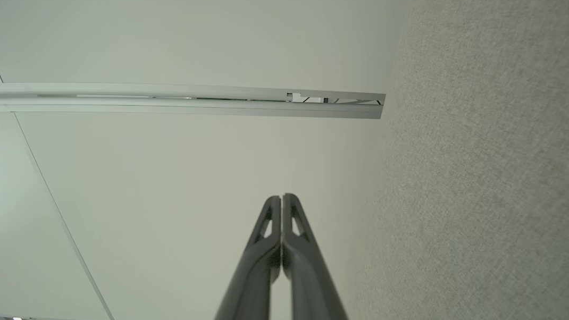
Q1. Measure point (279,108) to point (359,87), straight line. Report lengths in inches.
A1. 8.1

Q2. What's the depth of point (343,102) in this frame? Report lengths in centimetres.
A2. 69.7

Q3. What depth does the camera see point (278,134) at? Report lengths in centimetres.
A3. 71.7

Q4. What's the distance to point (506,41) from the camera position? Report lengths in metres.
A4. 0.177

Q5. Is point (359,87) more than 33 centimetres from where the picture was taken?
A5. yes

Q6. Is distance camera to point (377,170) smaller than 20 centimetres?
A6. no

